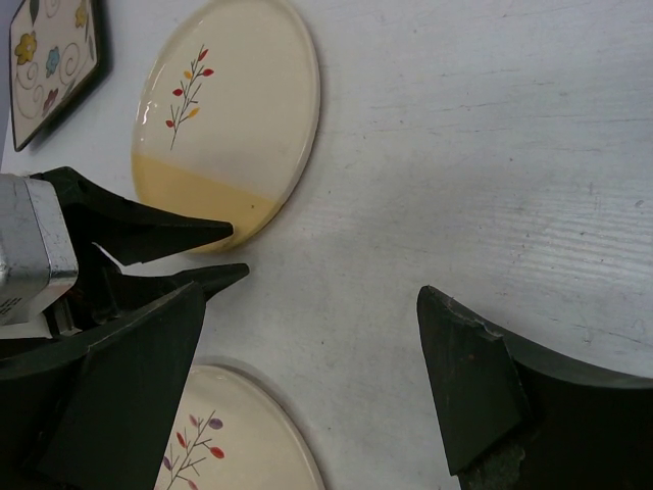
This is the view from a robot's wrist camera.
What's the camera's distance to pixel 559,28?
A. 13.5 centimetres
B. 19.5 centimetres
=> B.
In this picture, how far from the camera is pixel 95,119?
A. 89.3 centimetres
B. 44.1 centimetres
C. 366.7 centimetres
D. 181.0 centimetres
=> B.
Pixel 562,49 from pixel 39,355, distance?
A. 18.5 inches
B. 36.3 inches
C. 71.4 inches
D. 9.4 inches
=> D.
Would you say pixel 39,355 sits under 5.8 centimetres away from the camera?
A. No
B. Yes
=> A.
